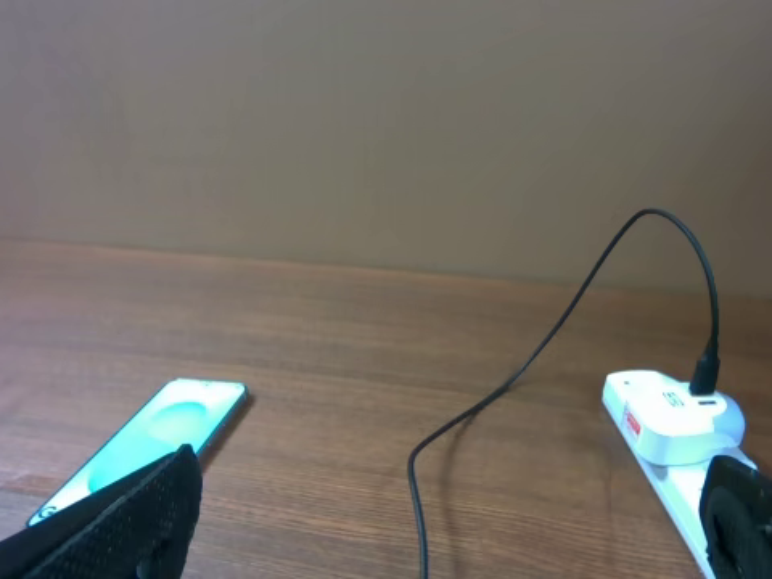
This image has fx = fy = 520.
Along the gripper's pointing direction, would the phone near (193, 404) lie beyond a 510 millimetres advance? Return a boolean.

false

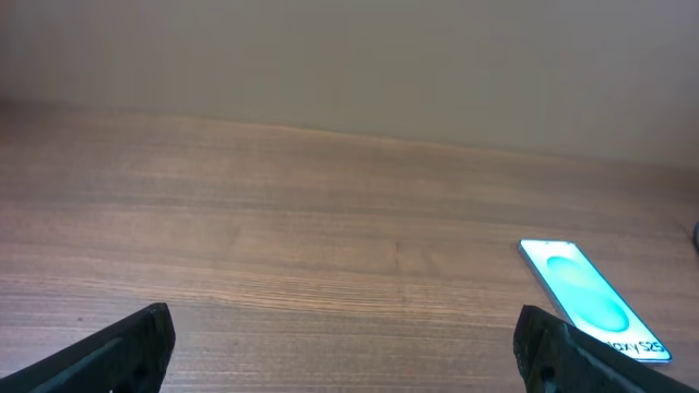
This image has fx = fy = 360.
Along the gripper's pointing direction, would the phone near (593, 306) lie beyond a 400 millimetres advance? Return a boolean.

false

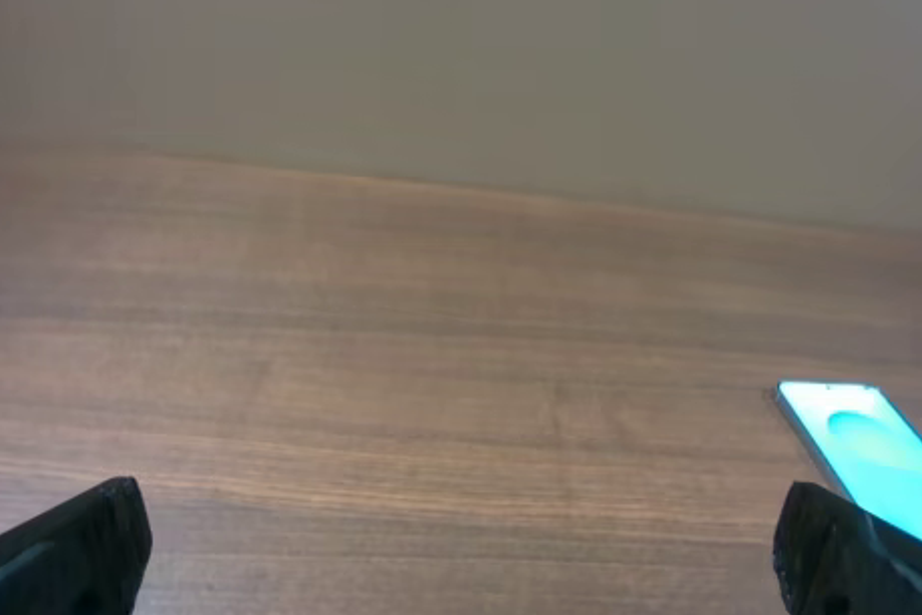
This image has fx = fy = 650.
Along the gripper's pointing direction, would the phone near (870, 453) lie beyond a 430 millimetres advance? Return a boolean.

false

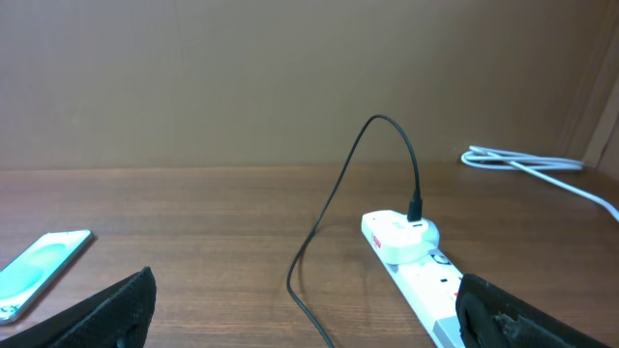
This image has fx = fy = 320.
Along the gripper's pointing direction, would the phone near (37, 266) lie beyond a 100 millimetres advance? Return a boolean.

true

